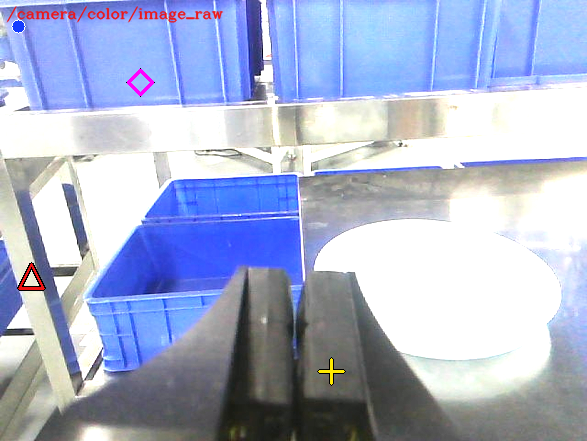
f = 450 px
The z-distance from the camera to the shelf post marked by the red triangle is 73.6 centimetres.
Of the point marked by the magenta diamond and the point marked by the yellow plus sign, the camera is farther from the point marked by the magenta diamond.
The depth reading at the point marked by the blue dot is 62.5 centimetres.
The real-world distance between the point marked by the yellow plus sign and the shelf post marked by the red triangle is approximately 78.4 centimetres.
